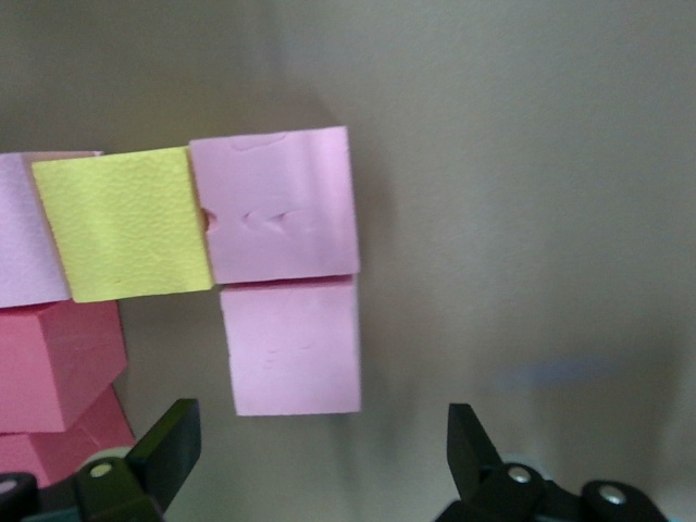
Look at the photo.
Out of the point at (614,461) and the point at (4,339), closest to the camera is the point at (4,339).
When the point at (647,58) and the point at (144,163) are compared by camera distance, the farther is the point at (647,58).
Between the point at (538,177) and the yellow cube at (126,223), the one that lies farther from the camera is the point at (538,177).
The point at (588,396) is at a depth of 0.26 meters.
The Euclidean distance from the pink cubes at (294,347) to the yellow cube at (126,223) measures 0.09 meters.
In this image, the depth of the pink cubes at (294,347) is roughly 0.19 meters.
